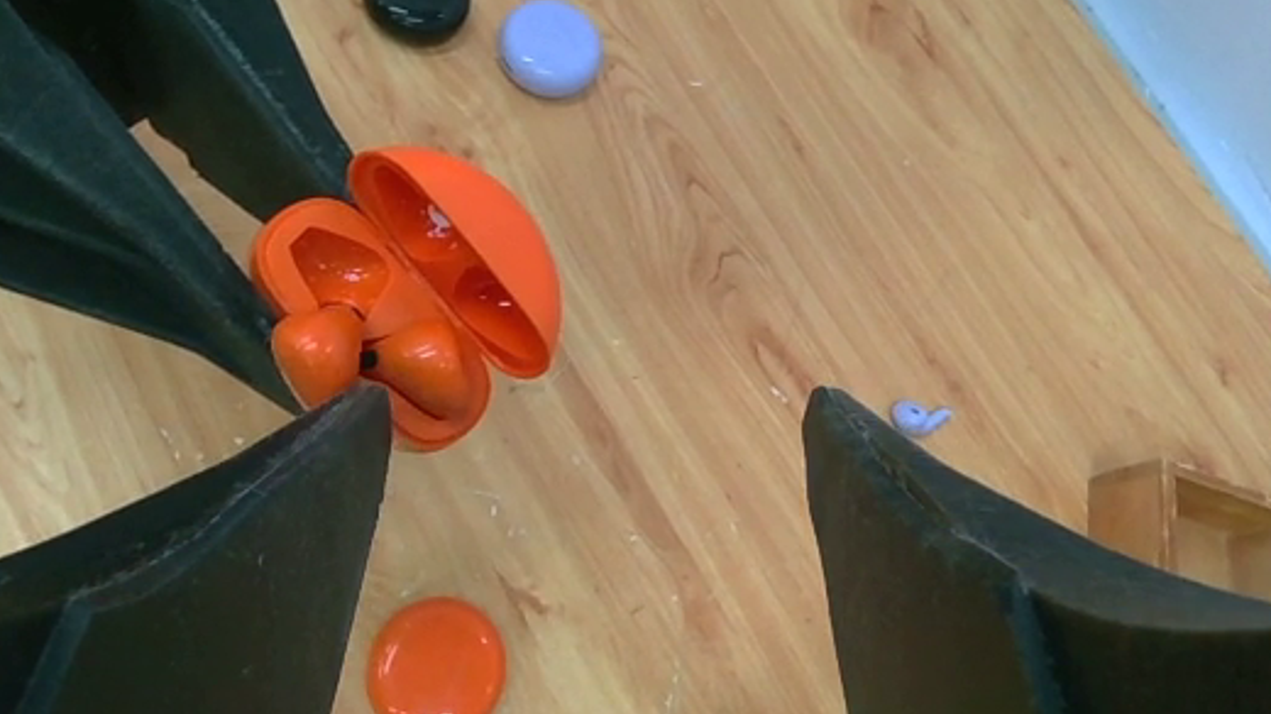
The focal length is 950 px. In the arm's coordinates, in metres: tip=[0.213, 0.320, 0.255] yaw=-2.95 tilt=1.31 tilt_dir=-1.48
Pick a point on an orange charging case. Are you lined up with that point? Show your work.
Orange charging case: at (428, 282)
Spot straight below the gripper: (402, 587)
Error right in the image ≈ -0.026 m, after correcting for the viewing angle (in raw pixels, the point is right of the landing spot)
Error up in the image ≈ 0.024 m
Image right, in the arm's axes = (cos(yaw), sin(yaw)) = (cos(-2.95), sin(-2.95)) = (-0.982, -0.190)
Image up, in the arm's axes = (-sin(yaw), cos(yaw)) = (0.190, -0.982)
Move = error right · image right + error up · image up = -0.026 · (-0.982, -0.190) + 0.024 · (0.190, -0.982) = (0.030, -0.019) m
Goal = tip + move = (0.213, 0.320) + (0.030, -0.019) = (0.243, 0.301) m
Distance to move = √(0.030² + (-0.019)²) = 0.036 m
Lined up (within 0.02 m)? 0.036 ≥ 0.02, so no
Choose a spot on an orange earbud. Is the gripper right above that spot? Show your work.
Orange earbud: at (318, 341)
Spot straight below the gripper: (402, 587)
Error right in the image ≈ -0.043 m
Error up in the image ≈ 0.009 m
Image right, in the arm's axes = (cos(yaw), sin(yaw)) = (cos(-2.95), sin(-2.95)) = (-0.982, -0.190)
Image up, in the arm's axes = (-sin(yaw), cos(yaw)) = (0.190, -0.982)
Move = error right · image right + error up · image up = -0.043 · (-0.982, -0.190) + 0.009 · (0.190, -0.982) = (0.044, -0.001) m
Goal = tip + move = (0.213, 0.320) + (0.044, -0.001) = (0.257, 0.319) m
Distance to move = √(0.044² + (-0.001)²) = 0.044 m
Lined up (within 0.02 m)? 0.044 ≥ 0.02, so no
